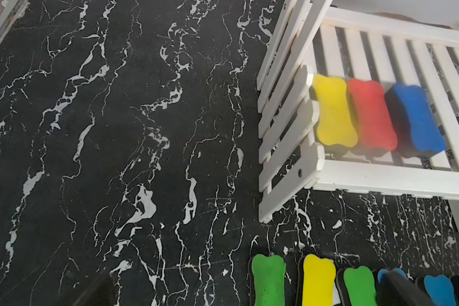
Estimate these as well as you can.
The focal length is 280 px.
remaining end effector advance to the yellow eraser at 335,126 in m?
0.15 meters

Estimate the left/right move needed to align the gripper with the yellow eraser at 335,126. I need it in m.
right 0.08 meters

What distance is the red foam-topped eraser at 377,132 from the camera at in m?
0.25 meters

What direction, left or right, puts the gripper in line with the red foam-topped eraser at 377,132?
right

